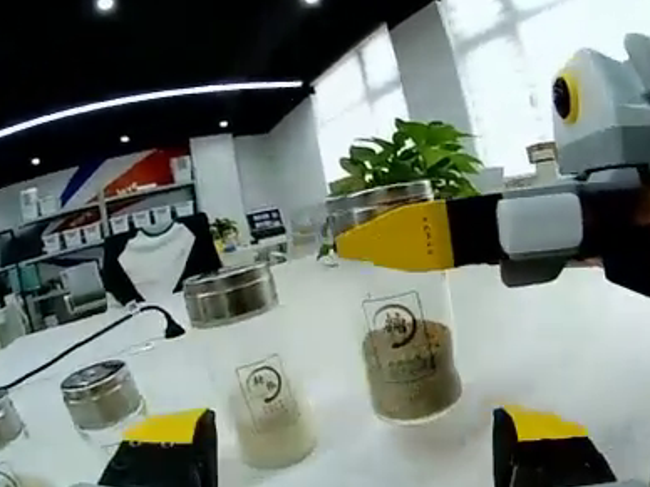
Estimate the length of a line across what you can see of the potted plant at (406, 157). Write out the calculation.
Real size ≈ 36.4 cm
Opposite edges: (345, 155), (477, 160)
Apparent size = √((477 - 345)² + (160 - 155)²) = 132 px
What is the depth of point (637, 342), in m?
0.222
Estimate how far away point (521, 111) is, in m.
2.126
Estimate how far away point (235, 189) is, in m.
5.153
